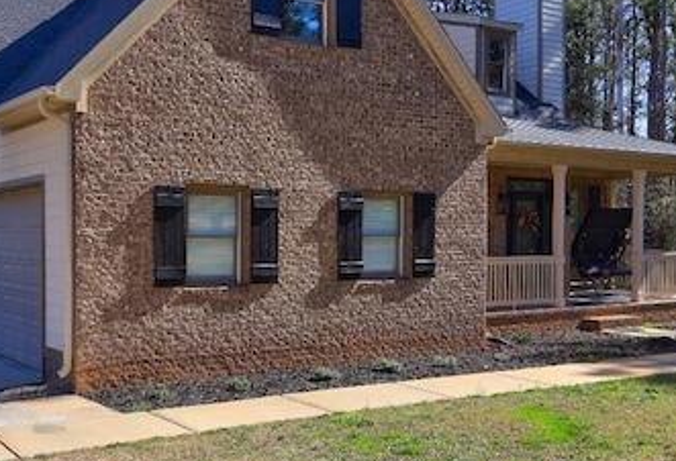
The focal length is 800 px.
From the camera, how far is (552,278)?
1452 cm

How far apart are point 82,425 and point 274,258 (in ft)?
11.2

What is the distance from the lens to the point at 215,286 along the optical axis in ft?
31.1

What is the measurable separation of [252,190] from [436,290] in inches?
135

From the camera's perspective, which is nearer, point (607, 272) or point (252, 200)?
point (252, 200)

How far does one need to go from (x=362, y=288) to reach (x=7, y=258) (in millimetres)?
4878

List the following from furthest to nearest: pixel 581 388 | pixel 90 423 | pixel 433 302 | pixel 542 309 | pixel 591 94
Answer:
pixel 591 94 → pixel 542 309 → pixel 433 302 → pixel 581 388 → pixel 90 423

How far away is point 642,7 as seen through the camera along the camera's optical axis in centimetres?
2896

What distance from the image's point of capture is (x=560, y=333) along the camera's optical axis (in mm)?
13945

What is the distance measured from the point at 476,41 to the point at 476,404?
1016 cm

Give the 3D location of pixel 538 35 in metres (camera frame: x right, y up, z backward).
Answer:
(4.52, 4.43, -18.67)

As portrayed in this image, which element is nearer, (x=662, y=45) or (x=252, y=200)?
(x=252, y=200)

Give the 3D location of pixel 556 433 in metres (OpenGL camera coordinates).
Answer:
(1.87, -1.76, -7.00)

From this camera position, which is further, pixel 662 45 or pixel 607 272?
pixel 662 45

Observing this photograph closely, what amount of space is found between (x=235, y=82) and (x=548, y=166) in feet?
24.2

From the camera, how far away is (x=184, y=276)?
30.0ft

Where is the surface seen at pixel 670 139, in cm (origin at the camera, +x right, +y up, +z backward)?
(1378, 376, -3442)

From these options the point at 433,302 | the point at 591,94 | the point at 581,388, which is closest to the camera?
the point at 581,388

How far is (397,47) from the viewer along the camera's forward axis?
11.2 m

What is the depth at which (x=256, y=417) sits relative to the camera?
7.66 m

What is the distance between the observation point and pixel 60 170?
340 inches

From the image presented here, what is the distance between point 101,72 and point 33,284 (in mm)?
2893

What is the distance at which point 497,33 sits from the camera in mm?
17247
